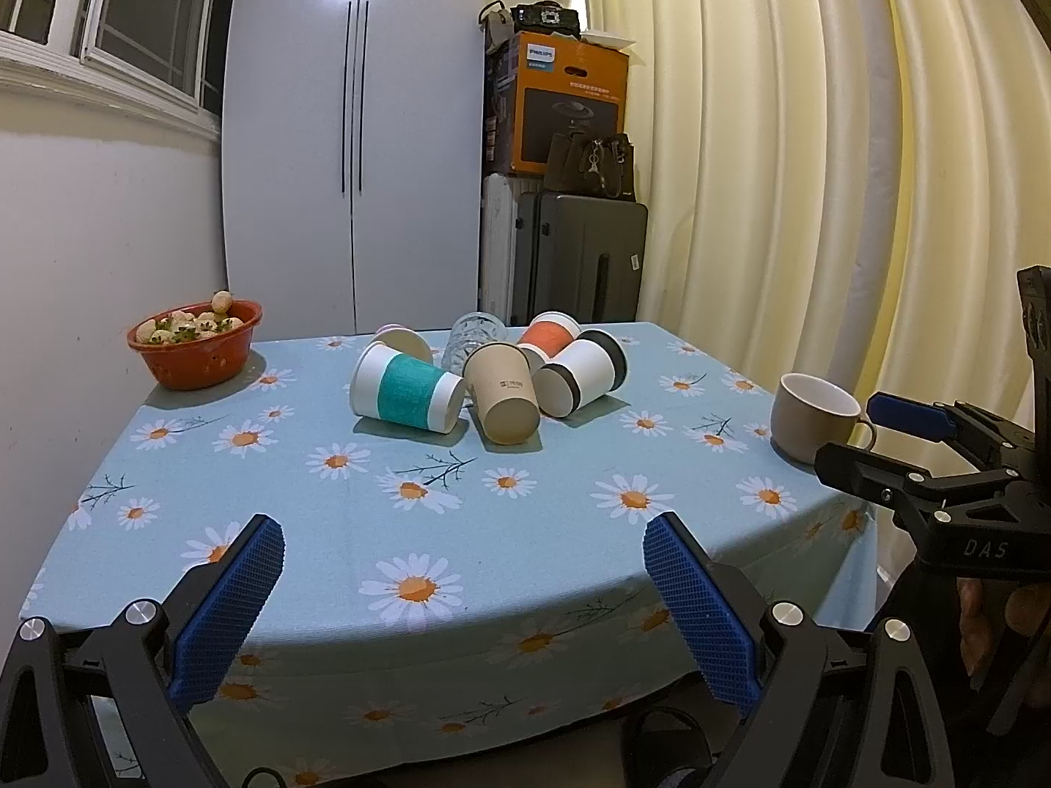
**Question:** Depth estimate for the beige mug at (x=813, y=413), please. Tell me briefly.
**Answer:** From where the picture was taken, the beige mug at (x=813, y=413) is about 33.9 cm away.

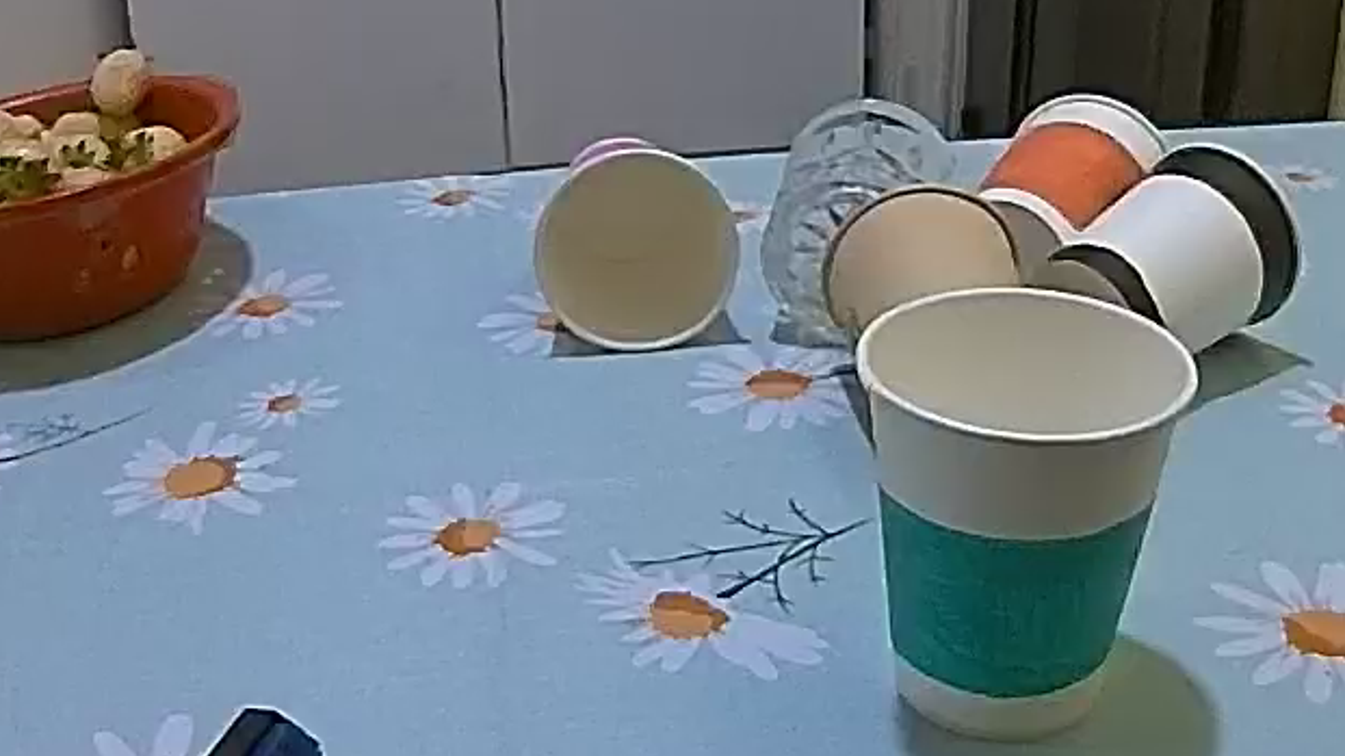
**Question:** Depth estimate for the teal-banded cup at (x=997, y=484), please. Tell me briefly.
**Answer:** From where the picture was taken, the teal-banded cup at (x=997, y=484) is about 27.3 cm away.

